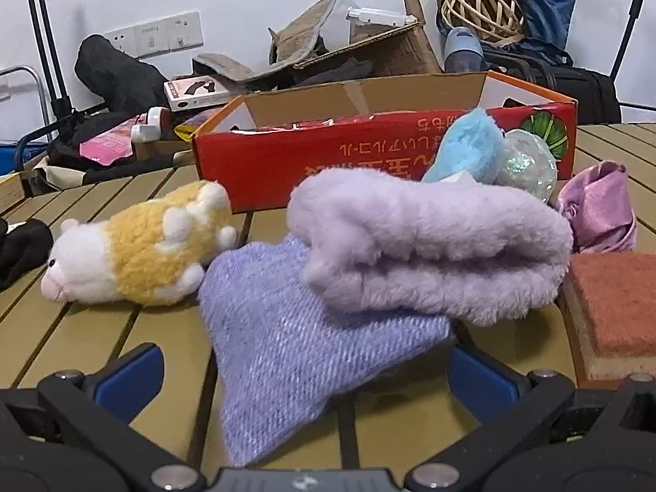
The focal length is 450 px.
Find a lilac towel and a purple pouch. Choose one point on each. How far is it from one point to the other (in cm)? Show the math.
Lilac towel: pixel (481, 253), depth: about 13.6 cm
Purple pouch: pixel (594, 199), depth: about 19.2 cm
Difference across the image: about 9.3 cm
Depth difference = 19.2 - 13.6 = 5.6 cm
Distance = sqrt(difference across the image^2 + depth difference^2) = sqrt(9.3^2 + 5.6^2) = 10.9 cm
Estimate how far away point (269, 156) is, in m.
0.352
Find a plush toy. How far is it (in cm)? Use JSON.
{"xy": [149, 256], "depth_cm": 23.4}
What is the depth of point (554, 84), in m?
0.511
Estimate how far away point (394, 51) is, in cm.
67.1
